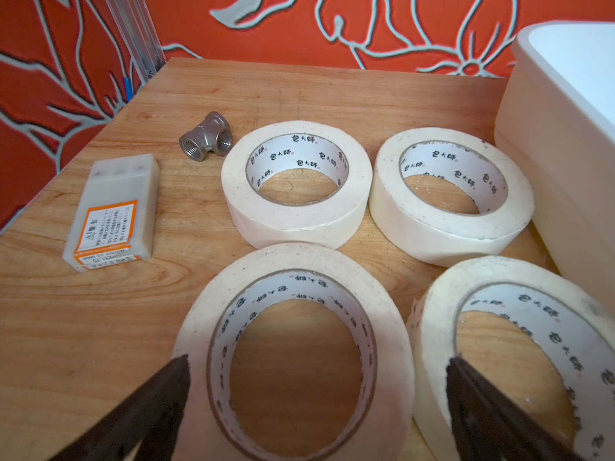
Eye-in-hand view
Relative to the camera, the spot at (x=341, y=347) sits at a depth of 159 mm.
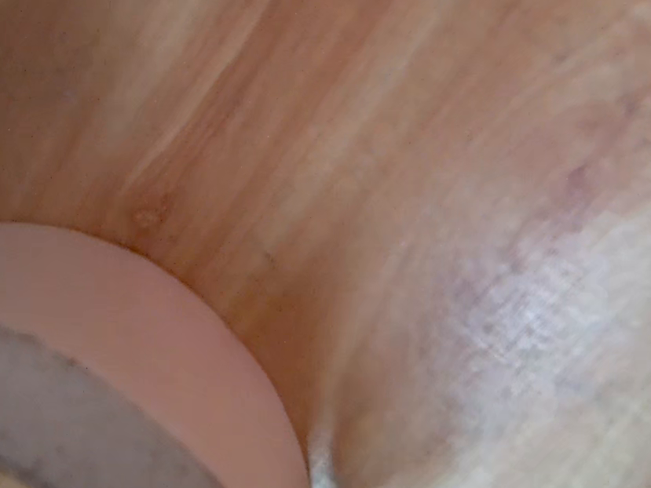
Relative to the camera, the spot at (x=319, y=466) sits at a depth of 105 mm.
